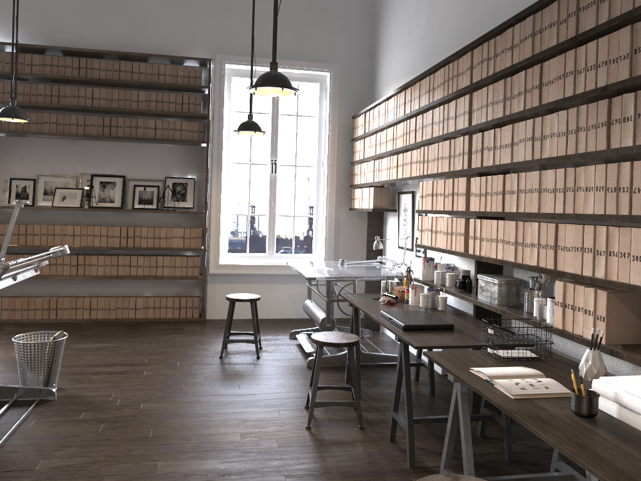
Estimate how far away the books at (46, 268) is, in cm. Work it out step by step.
Endpoints: (48, 259), (48, 275)
Real size ≈ 17.6 cm
Size in pixels = 275 − 259 = 16 px
Focal length ≈ 550 px
Distance = focal length × real size / size in pixels = 550 × 17.6 / 16 = 605.0 cm
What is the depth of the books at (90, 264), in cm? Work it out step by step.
Endpoints: (90, 255), (90, 275)
Real size ≈ 22.8 cm
Size in pixels = 275 − 255 = 20 px
Distance = focal length × real size / size in pixels = 550 × 22.8 / 20 = 627.0 cm
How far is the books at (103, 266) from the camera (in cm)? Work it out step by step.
Endpoints: (103, 255), (103, 275)
Real size ≈ 22.8 cm
Size in pixels = 275 − 255 = 20 px
Distance = focal length × real size / size in pixels = 550 × 22.8 / 20 = 627.0 cm
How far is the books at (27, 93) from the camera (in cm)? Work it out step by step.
Endpoints: (27, 82), (26, 103)
Real size ≈ 22.4 cm
Size in pixels = √((27 − 26)² + (103 − 82)²) = 21 px
Distance = focal length × real size / size in pixels = 550 × 22.4 / 21 = 586.7 cm
